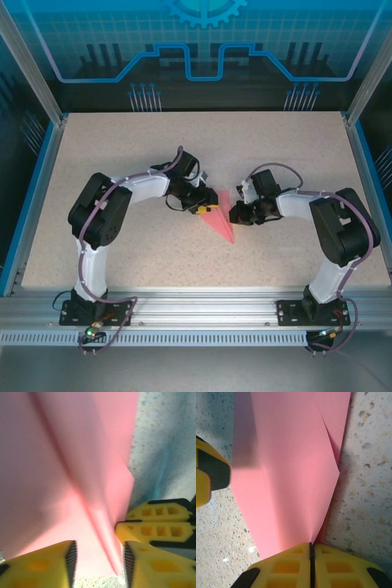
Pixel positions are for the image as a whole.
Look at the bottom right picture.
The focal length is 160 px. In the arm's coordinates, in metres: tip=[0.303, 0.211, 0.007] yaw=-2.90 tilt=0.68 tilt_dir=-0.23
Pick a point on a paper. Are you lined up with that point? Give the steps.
Paper: pixel (289, 473)
Going straight down, the gripper lands at: (314, 549)
Gap right in the picture ≈ -0.017 m
Gap up in the picture ≈ 0.045 m
Picture right, in the arm's axes = (cos(yaw), sin(yaw)) = (cos(-2.90), sin(-2.90)) = (-0.971, -0.239)
Picture up, in the arm's axes = (-sin(yaw), cos(yaw)) = (0.239, -0.971)
Move = gap right × picture right + gap up × picture up = -0.017 × (-0.971, -0.239) + 0.045 × (0.239, -0.971) = (0.027, -0.040) m
Goal = tip + move = (0.303, 0.211) + (0.027, -0.040) = (0.330, 0.171) m
Length of the move = √(0.027² + (-0.040)²) = 0.048 m
Lined up (within 0.02 m)? 0.048 ≥ 0.02, so no
